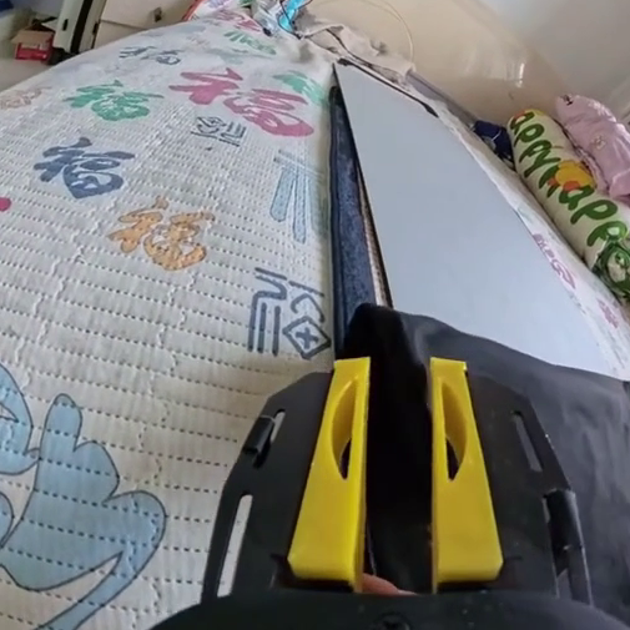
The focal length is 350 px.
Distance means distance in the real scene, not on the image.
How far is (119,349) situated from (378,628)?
207 mm

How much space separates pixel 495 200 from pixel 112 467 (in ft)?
3.026

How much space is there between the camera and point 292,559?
59mm

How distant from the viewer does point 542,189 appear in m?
1.430

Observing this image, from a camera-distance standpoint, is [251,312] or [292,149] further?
[292,149]

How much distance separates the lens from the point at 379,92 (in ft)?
3.450

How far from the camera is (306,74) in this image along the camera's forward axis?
77.4 cm

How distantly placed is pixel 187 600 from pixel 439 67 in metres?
2.477

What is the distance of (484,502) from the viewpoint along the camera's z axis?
0.062 m

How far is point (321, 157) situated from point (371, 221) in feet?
0.531

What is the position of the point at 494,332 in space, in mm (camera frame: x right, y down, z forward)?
(206, 17, 367)

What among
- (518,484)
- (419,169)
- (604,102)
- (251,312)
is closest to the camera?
(518,484)

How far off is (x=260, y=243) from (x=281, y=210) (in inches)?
2.65

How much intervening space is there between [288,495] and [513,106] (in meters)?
2.673

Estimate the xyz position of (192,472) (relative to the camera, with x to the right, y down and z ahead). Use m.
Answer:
(-0.070, 0.082, 0.176)

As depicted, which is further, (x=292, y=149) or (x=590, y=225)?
(x=590, y=225)

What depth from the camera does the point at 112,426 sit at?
0.568 feet

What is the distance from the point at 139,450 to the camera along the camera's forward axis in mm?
171

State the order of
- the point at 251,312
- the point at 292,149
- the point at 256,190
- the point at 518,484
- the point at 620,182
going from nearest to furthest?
the point at 518,484 < the point at 251,312 < the point at 256,190 < the point at 292,149 < the point at 620,182

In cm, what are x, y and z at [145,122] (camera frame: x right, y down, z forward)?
(-21.0, -22.5, 36.9)

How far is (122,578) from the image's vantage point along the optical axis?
0.126 meters

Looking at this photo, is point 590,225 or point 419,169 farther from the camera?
point 590,225

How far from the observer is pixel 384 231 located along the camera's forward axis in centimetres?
39.6
